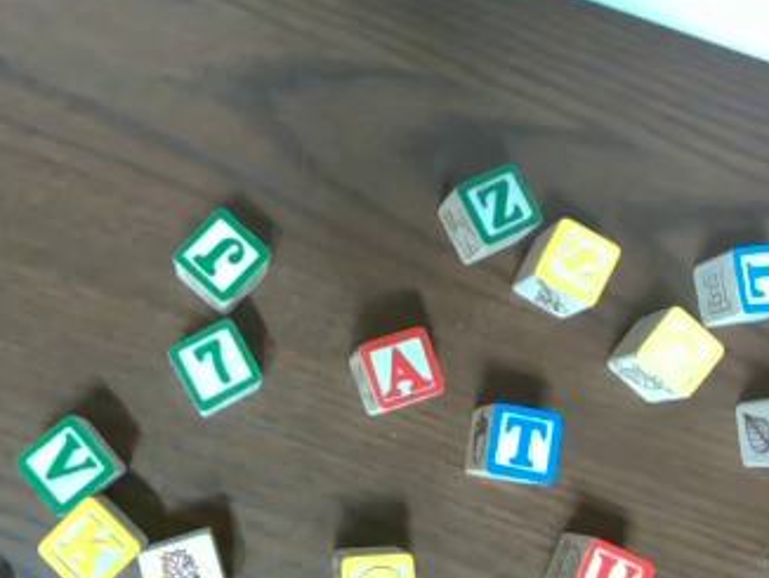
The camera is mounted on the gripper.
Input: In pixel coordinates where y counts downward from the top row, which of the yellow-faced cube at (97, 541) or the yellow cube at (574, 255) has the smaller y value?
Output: the yellow cube
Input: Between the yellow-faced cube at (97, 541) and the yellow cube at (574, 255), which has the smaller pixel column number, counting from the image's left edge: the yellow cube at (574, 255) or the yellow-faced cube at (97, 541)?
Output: the yellow-faced cube
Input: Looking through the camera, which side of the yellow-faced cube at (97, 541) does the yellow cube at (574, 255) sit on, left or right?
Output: right
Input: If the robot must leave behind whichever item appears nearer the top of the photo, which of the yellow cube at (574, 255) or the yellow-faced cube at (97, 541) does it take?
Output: the yellow-faced cube
